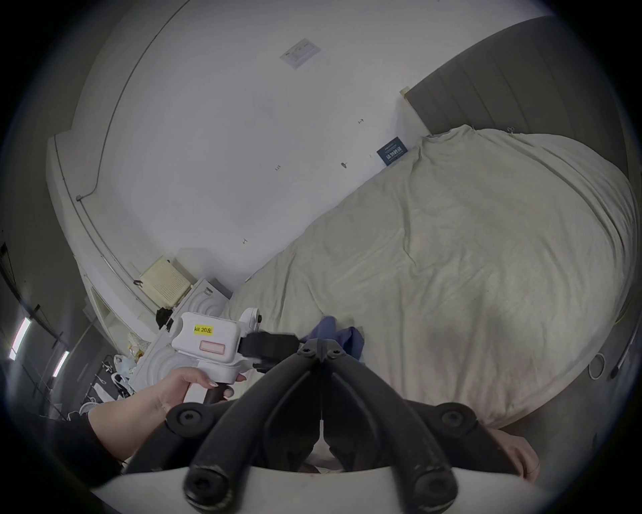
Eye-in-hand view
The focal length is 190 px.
In this image, the depth of the spot at (356, 231) is roughly 657 mm.
Seen from the camera, the spot at (330, 190) lies at a depth of 1215 mm.
From the lens, the spot at (306, 130) is about 1023 mm away.
Of the spot at (390, 248) and the spot at (270, 334), the more distant from the viewpoint is the spot at (390, 248).
The estimated depth of the spot at (341, 131) from the camera is 1006 mm.
The spot at (214, 314) has a depth from the camera of 1476 mm.
Measured point to point, the spot at (330, 190) and the spot at (390, 248) are 885 mm apart.
The actual distance between the spot at (341, 131) and the spot at (356, 231) is close to 770 mm.
